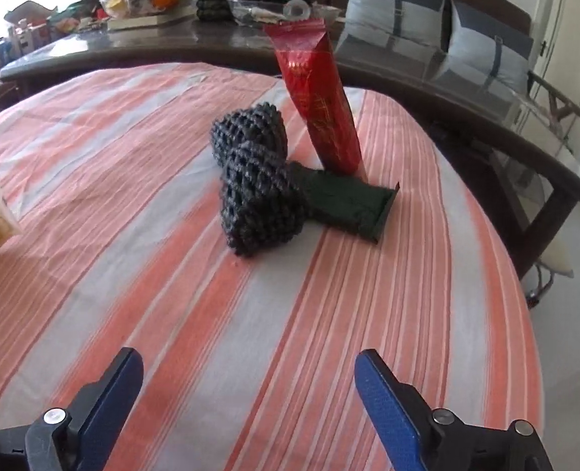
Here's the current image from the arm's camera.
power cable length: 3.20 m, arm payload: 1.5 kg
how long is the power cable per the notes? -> 3.20 m
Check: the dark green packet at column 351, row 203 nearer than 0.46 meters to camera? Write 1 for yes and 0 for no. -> 1
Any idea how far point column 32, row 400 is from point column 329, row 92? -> 0.215 meters
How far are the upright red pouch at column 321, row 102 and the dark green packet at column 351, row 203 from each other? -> 0.062 meters
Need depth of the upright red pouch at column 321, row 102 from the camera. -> 0.162 meters
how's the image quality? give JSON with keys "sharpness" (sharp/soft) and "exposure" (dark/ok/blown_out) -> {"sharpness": "soft", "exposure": "ok"}
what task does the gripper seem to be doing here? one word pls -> Grasping
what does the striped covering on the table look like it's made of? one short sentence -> It looks like woven fabric.
